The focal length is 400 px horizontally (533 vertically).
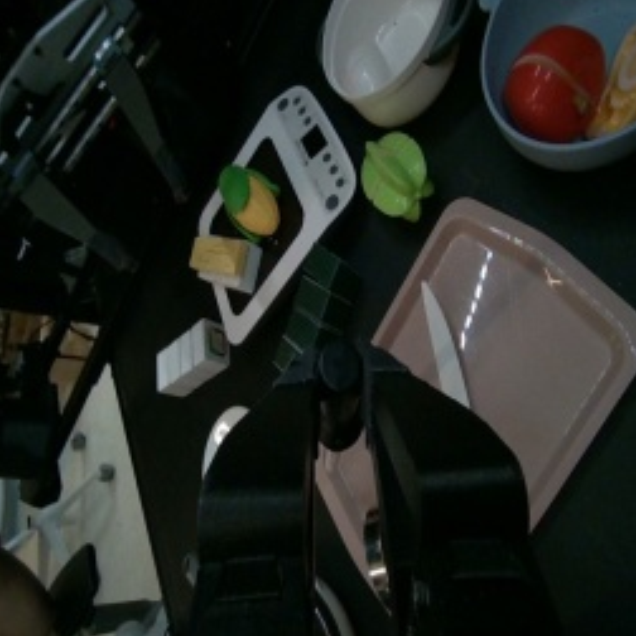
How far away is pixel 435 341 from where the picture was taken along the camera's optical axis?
284 mm

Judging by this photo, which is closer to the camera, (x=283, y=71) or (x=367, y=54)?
(x=367, y=54)

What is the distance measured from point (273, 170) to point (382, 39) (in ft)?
0.429

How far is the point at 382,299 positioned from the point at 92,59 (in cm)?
24.6

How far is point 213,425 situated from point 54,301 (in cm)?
50.9

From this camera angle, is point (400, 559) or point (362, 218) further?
point (362, 218)

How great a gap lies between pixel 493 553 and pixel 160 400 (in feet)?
1.615

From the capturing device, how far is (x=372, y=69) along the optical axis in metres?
0.329

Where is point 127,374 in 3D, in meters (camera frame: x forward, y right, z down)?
(0.567, -0.273, 0.061)

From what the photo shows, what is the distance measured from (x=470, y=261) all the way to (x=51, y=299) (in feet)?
2.502

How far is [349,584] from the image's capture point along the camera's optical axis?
0.995ft

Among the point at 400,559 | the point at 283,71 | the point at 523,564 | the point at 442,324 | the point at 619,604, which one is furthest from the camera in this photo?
the point at 283,71

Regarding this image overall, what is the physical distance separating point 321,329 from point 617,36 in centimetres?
24.4

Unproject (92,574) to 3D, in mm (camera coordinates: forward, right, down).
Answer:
(698, -400, 340)

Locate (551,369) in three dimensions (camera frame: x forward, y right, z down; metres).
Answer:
(0.244, 0.145, 0.024)

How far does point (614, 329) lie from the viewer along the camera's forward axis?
22.4 centimetres

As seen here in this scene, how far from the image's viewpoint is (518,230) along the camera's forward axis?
263mm

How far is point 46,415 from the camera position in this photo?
65.4 cm

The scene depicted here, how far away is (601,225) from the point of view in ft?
0.797

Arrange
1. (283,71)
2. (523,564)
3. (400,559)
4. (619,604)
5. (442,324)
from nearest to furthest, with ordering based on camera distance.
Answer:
1. (523,564)
2. (400,559)
3. (619,604)
4. (442,324)
5. (283,71)

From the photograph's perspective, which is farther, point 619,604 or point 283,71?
point 283,71

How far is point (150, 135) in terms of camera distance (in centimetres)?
26.8

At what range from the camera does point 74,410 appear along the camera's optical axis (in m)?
0.665
